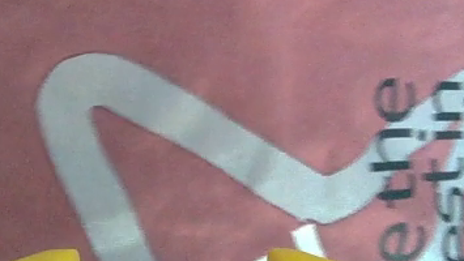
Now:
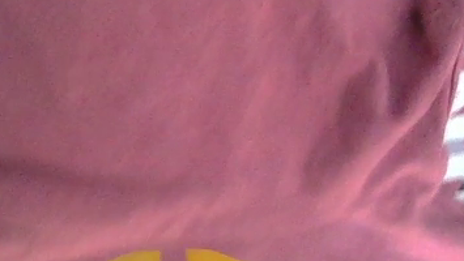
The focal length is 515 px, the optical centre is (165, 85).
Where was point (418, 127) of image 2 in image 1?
out of view
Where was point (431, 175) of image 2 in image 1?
out of view
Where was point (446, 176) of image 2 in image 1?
out of view
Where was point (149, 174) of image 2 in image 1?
out of view
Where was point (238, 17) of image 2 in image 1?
out of view
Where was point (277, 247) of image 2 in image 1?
out of view
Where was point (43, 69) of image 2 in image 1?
out of view
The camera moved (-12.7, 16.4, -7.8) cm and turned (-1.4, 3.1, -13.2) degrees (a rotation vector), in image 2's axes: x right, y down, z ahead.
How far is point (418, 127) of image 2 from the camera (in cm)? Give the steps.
Match in image 1: out of view, so can't triangulate
Depth by eye ≈ 20.6 cm
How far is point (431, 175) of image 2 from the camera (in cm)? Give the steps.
Match in image 1: out of view, so can't triangulate
Depth by eye ≈ 21.1 cm
